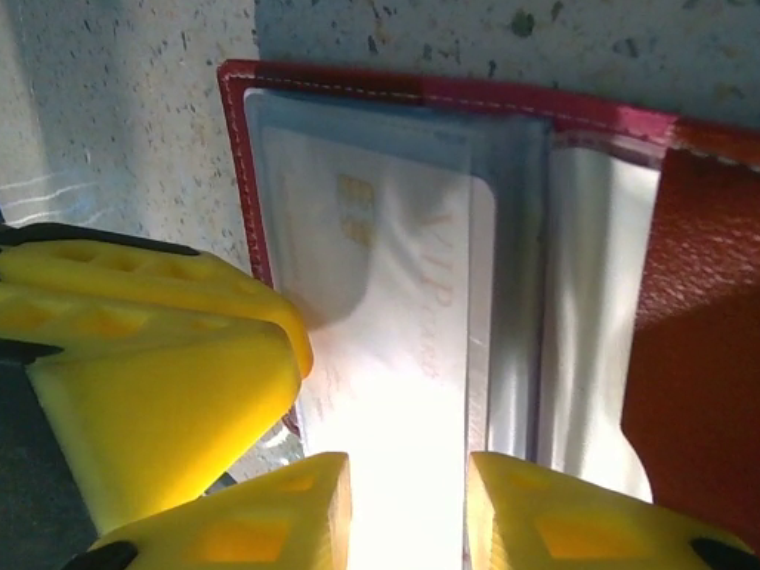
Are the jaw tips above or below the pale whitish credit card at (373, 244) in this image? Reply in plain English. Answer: In the image, the jaw tips are below the pale whitish credit card at (373, 244).
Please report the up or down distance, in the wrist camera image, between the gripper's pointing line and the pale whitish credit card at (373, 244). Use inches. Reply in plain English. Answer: In the gripper frame, the vertical correction needed to align with the pale whitish credit card at (373, 244) is 1.3 inches up.
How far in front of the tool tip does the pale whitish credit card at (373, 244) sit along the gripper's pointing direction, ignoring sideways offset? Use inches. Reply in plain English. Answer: Moving straight along its axis, the tool tip reaches the level of the pale whitish credit card at (373, 244) after 0.8 inches.
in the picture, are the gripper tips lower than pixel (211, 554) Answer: No.
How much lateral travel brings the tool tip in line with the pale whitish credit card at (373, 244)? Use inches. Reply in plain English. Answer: The lateral move that lines the hand up with the pale whitish credit card at (373, 244) is 0.2 inches to the left.
